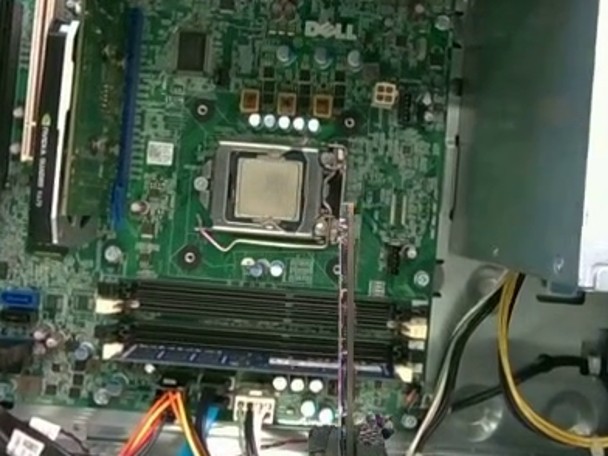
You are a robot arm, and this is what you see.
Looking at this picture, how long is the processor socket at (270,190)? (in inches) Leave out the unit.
2.6
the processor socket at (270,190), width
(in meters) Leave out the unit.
0.045
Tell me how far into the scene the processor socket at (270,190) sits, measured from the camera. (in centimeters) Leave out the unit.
30.7
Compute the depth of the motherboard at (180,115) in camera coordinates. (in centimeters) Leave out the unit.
31.2
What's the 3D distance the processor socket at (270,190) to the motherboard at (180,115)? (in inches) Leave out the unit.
2.4
